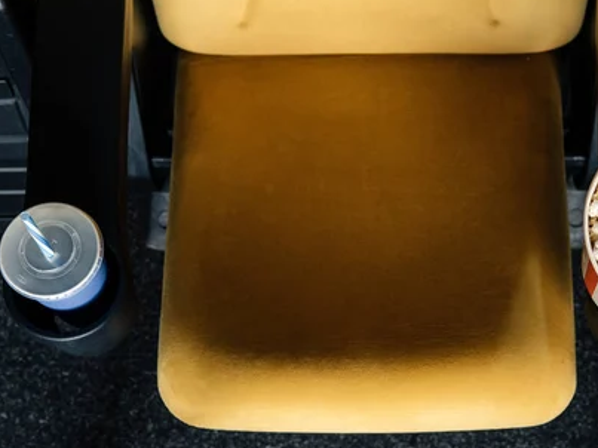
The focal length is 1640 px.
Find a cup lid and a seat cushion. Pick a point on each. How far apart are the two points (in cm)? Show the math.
Cup lid: pixel (66, 245), depth ≈ 149.5 cm
Seat cushion: pixel (367, 245), depth ≈ 169.1 cm
Gap in the image plane ≈ 27.4 cm
Depth gap = 169.1 - 149.5 = 19.6 cm
Straight-line distance = sqrt(gap in the image plane^2 + depth gap^2) = sqrt(27.4^2 + 19.6^2) = 33.7 cm
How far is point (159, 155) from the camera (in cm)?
190.3
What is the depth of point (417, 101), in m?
1.754
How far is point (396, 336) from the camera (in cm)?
165.3
